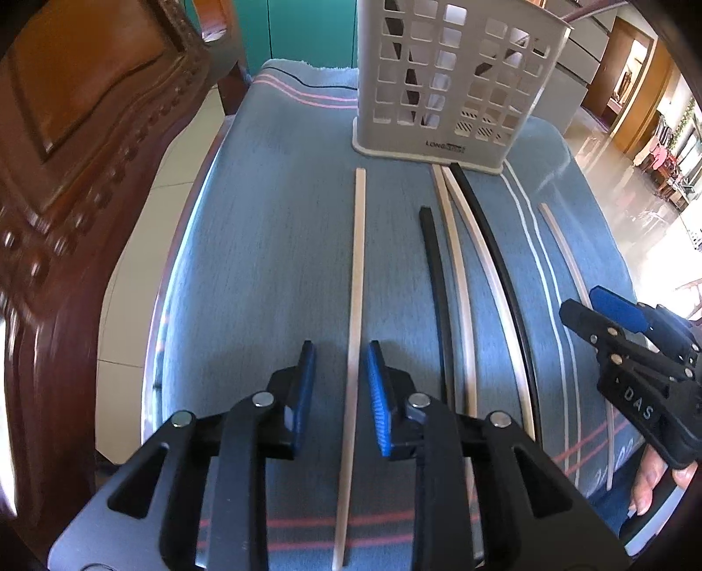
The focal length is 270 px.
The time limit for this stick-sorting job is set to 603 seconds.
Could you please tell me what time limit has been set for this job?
The time limit for this job is 603 seconds.
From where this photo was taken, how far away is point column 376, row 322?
I'd say 13.3cm.
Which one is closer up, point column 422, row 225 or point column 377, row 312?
It's point column 377, row 312.
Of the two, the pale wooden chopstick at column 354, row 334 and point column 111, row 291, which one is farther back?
Point column 111, row 291, it's more distant.
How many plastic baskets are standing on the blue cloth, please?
One basket
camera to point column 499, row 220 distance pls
The camera is 16.8cm from point column 499, row 220.
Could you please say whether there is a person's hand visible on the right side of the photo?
Yes, part of a person's hand is visible at the lower right.
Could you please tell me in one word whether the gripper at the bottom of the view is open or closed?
Open
